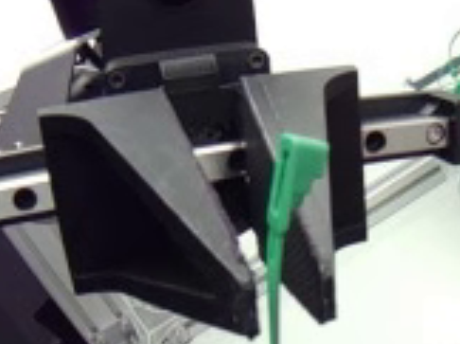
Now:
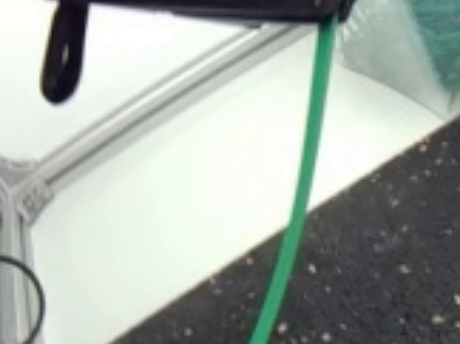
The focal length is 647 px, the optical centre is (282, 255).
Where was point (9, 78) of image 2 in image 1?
hidden
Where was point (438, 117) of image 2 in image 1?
out of view
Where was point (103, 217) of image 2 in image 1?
out of view
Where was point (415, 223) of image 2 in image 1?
out of view
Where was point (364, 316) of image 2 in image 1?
out of view
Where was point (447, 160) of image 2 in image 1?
out of view
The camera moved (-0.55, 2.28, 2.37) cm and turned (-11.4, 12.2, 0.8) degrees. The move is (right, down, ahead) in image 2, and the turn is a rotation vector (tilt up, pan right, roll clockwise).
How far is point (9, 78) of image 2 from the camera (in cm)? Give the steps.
In image 1: hidden, so can't triangulate
Depth by eye ≈ 72.6 cm
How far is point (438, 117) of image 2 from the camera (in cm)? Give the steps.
In image 1: out of view, so can't triangulate
Depth by eye ≈ 55.8 cm
